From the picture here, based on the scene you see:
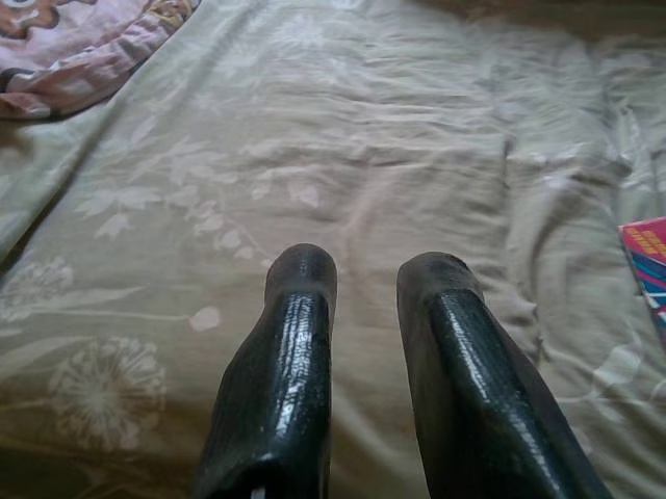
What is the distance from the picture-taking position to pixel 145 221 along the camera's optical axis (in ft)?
1.25

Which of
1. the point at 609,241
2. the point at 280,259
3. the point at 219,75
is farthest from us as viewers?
the point at 219,75

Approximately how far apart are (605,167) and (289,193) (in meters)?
0.31

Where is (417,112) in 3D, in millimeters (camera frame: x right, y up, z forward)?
(96, 155, 467)

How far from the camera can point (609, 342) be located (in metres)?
0.30

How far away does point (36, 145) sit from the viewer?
16.98 inches

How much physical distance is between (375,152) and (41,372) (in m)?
0.34

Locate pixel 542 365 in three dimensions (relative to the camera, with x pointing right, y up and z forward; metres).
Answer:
(0.151, -0.082, 0.300)

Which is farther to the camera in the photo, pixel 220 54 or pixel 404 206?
pixel 220 54

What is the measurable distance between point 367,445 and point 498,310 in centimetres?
14.1

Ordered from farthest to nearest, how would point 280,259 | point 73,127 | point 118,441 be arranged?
point 73,127, point 118,441, point 280,259

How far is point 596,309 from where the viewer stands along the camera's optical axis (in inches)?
12.53

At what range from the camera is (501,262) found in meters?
0.35

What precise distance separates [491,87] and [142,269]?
432 mm

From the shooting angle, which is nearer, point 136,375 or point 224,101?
point 136,375

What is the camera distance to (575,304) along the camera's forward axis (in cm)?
32.3

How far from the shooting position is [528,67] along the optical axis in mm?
522

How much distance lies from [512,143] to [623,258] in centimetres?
15.5

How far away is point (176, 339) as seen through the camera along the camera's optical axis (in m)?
0.32

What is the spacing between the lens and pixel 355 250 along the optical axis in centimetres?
35.8

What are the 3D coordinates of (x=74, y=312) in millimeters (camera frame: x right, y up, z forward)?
(-201, -48, 328)

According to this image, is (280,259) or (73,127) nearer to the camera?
(280,259)

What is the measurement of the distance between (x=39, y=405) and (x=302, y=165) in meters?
0.29
